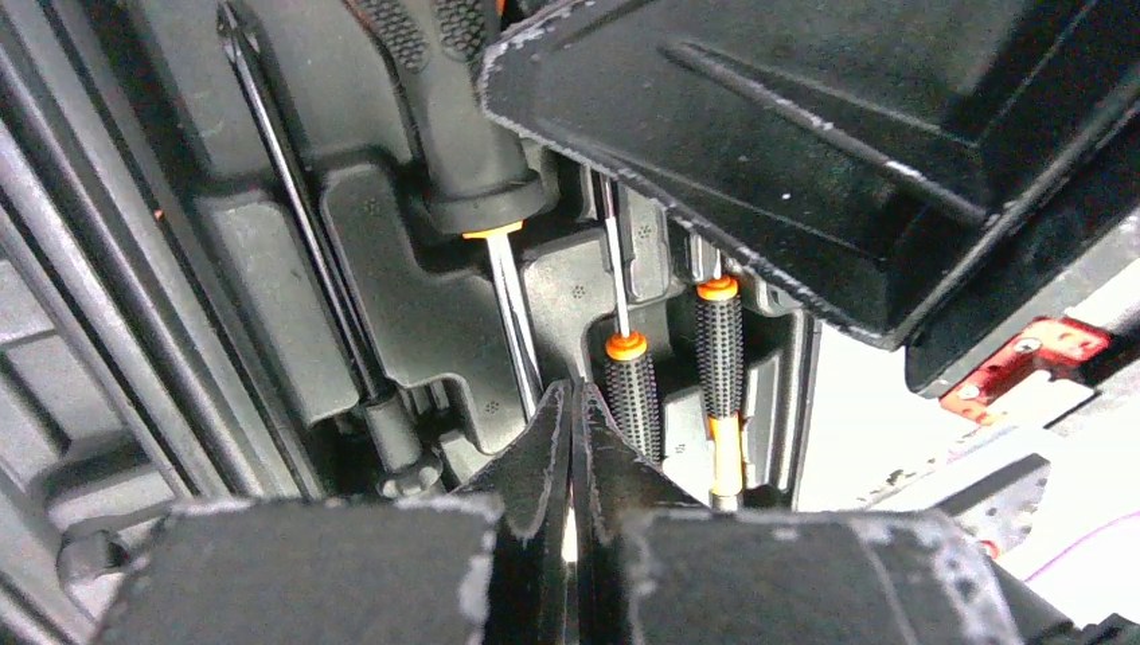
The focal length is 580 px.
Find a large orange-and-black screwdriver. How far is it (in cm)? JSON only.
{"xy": [433, 34], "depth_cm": 10.2}
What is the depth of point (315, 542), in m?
0.032
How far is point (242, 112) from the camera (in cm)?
10.6
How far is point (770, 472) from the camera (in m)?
0.204
